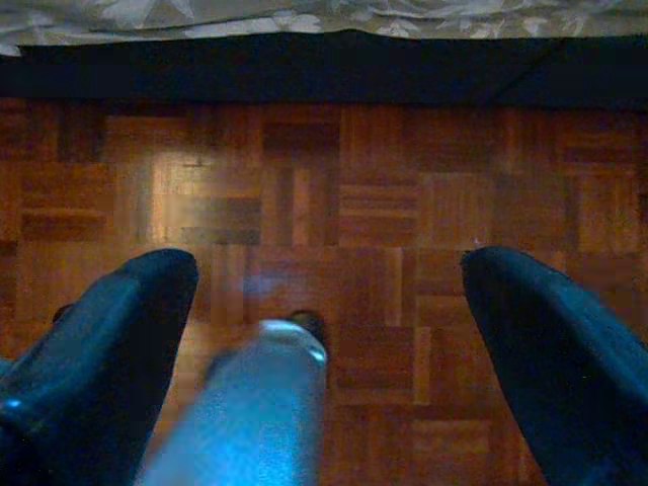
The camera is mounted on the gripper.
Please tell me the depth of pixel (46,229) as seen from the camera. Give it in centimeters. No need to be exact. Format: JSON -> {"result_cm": 66}
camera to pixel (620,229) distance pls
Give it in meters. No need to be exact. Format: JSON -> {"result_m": 0.69}
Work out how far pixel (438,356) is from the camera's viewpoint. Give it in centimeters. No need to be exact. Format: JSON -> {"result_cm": 67}
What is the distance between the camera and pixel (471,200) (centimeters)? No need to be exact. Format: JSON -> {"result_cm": 68}
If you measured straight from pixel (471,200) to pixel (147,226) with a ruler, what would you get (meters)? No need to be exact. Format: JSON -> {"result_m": 0.53}
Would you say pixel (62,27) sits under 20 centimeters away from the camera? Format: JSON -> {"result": false}
